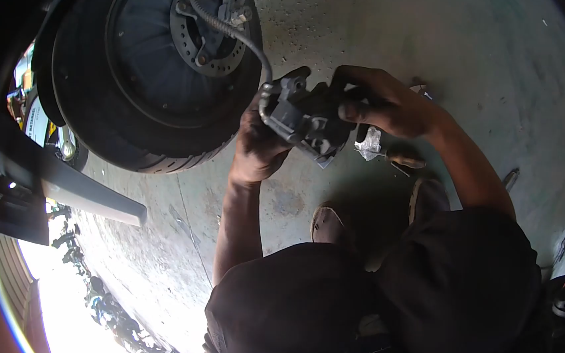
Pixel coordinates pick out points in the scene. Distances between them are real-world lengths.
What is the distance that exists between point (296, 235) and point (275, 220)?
0.073 metres

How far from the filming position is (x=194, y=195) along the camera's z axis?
0.668m

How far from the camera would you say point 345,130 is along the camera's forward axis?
215 millimetres

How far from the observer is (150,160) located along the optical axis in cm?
22.0

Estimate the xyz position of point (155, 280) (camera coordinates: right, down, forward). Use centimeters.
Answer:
(-85.6, 66.4, 103.1)

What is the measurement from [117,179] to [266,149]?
1.182 metres

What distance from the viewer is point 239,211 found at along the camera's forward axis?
0.931 feet

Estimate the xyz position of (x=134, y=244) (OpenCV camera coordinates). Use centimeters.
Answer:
(-96.7, 42.0, 101.6)

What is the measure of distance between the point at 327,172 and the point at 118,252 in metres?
1.808

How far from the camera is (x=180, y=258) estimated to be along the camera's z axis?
0.810 m

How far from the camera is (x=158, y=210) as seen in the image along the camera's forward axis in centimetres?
79.1

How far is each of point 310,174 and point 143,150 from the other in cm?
37.8

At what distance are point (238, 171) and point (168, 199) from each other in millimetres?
637

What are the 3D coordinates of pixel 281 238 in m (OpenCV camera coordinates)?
(-0.004, 0.179, 0.574)

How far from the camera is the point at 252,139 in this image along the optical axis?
0.776ft

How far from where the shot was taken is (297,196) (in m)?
0.523

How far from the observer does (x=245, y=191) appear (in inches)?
10.93
